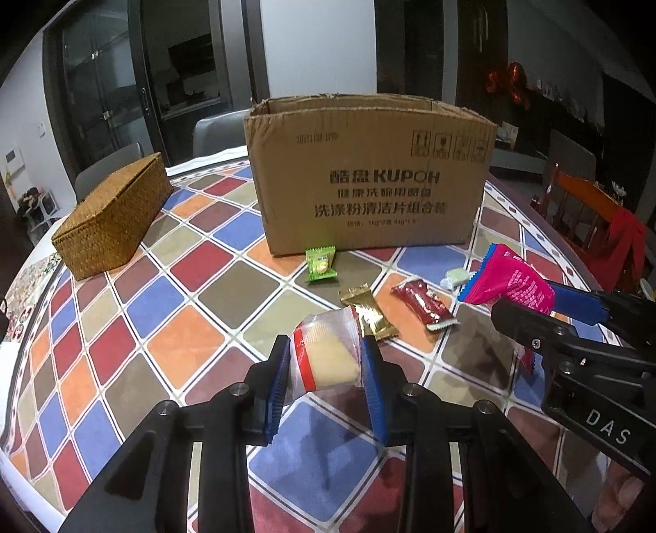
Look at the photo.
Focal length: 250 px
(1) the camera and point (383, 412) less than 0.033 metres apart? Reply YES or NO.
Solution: NO
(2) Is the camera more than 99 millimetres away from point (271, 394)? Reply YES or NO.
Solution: NO
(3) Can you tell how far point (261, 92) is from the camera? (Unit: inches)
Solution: Approximately 40.8 inches.
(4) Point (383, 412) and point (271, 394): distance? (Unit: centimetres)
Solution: Best guess: 3.6 centimetres.
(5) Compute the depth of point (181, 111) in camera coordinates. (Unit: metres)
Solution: The depth is 2.338 metres.
